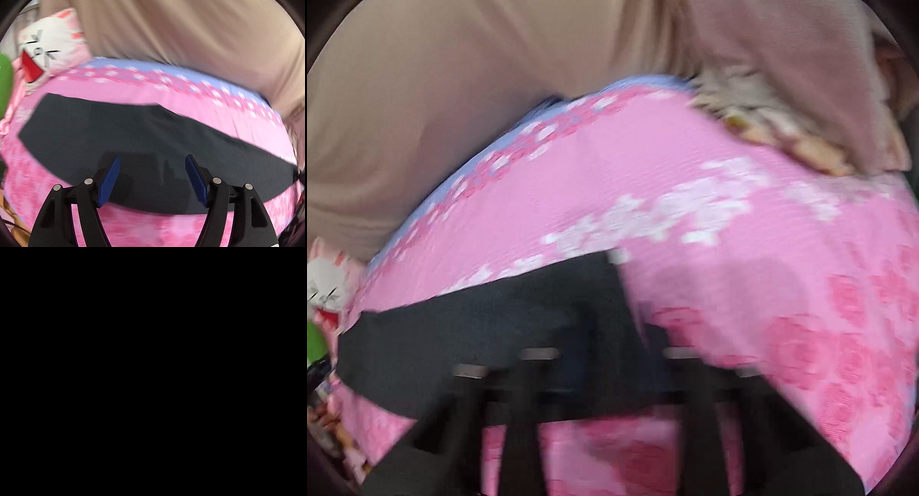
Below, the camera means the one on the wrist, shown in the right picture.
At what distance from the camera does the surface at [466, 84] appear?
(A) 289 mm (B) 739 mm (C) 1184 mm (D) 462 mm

(A) 289 mm

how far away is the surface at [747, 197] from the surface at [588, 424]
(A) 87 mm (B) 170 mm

(B) 170 mm

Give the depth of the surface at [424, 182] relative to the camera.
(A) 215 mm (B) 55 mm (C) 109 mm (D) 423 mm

(D) 423 mm

